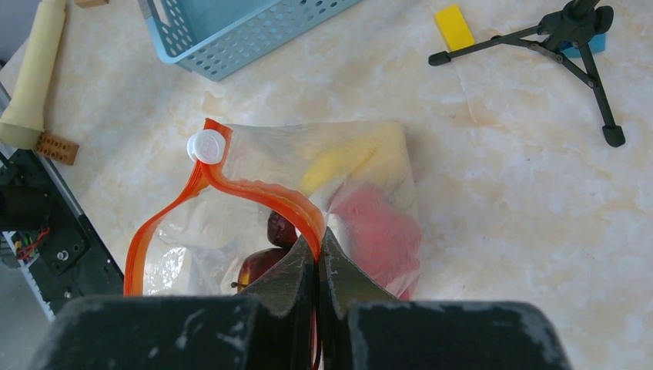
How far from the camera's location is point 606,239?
315 mm

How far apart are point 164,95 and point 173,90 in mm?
16

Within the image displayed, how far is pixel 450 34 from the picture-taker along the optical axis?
35.4 centimetres

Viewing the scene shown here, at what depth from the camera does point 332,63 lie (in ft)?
1.299

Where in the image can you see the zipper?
(254, 189)

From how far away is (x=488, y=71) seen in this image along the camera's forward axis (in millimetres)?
353

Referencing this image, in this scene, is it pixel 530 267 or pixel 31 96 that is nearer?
pixel 530 267

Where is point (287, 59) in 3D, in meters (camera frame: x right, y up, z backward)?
(-0.048, 0.157, -0.411)

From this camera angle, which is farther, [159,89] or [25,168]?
[25,168]

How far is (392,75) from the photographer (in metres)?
0.378

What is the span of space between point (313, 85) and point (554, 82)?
0.257m

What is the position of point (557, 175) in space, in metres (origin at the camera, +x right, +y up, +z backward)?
(0.230, 0.012, -0.329)

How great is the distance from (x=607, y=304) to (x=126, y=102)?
2.016 ft

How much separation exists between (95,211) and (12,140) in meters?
0.154

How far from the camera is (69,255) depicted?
455 mm

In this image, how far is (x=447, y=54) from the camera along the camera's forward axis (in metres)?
0.350

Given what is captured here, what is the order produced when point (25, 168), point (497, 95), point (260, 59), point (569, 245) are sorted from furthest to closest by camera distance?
point (25, 168), point (260, 59), point (497, 95), point (569, 245)

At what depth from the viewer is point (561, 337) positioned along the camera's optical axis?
0.317m
